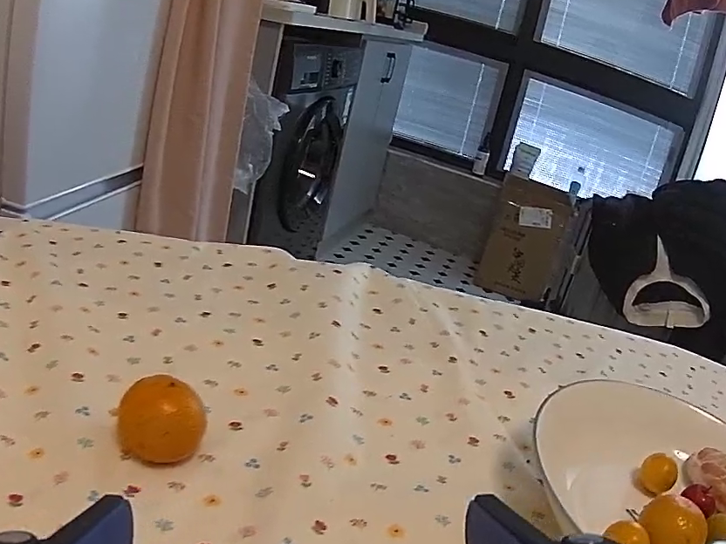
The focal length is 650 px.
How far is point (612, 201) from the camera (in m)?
1.203
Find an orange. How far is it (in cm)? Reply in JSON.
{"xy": [160, 420], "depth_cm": 28.5}
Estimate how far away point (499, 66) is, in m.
2.526
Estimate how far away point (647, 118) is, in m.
2.354
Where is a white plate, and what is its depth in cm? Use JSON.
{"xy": [592, 431], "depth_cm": 35.7}
